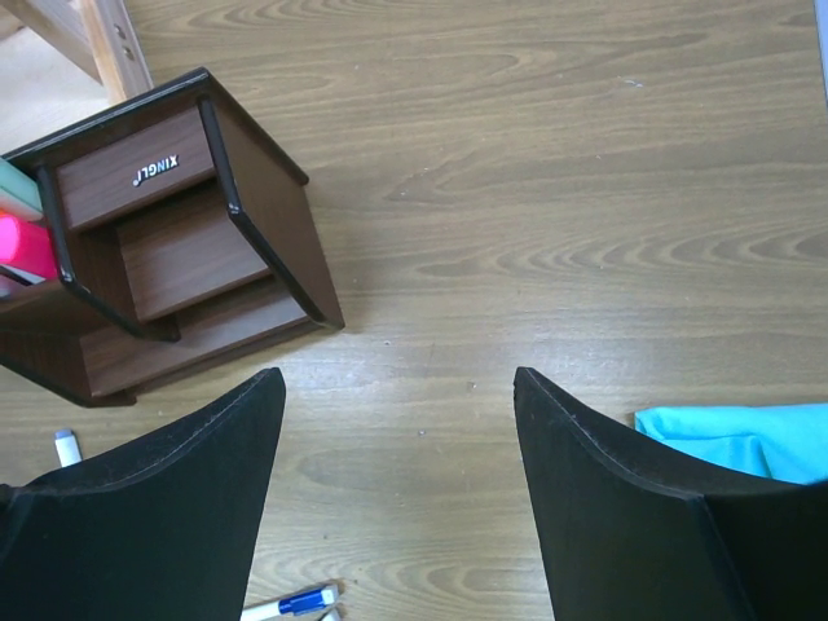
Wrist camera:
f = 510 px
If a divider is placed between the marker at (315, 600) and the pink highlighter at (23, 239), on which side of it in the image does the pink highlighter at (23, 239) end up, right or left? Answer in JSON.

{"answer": "left"}

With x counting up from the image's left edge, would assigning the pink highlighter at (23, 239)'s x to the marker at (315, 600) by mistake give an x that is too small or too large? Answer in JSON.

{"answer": "too small"}

